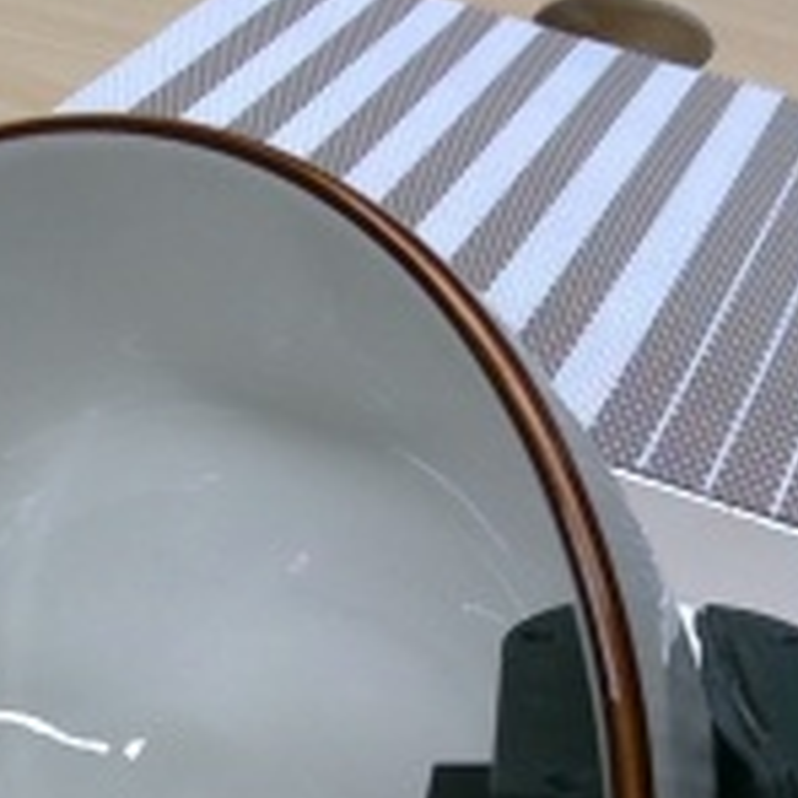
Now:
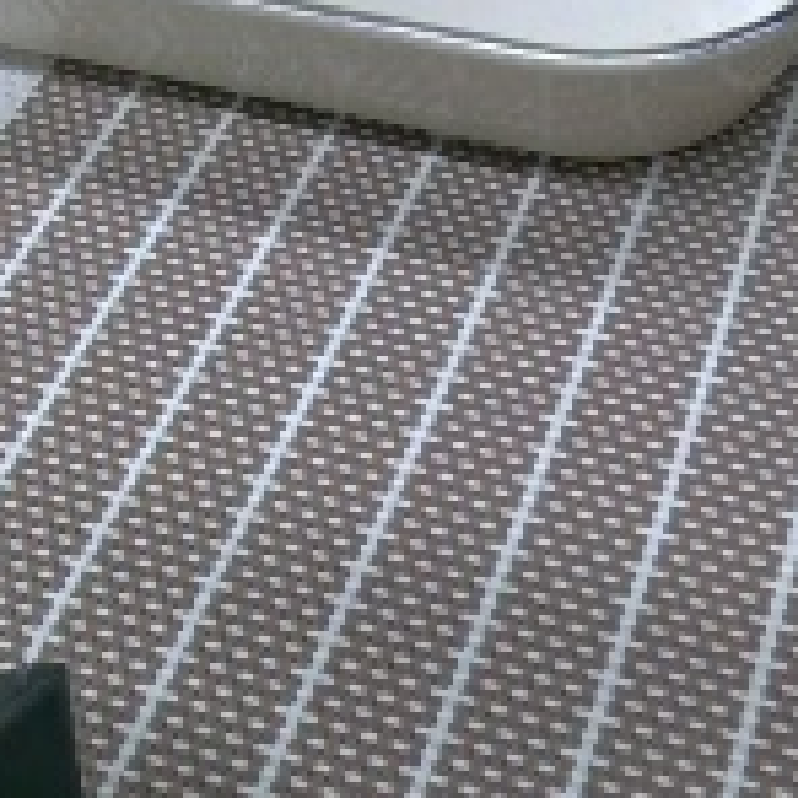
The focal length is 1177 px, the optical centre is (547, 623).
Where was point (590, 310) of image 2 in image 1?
out of view
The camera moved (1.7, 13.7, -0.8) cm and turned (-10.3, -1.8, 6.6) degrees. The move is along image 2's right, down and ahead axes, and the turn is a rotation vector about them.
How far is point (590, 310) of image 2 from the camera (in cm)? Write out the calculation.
In image 1: out of view, so can't triangulate
Depth ≈ 12.5 cm
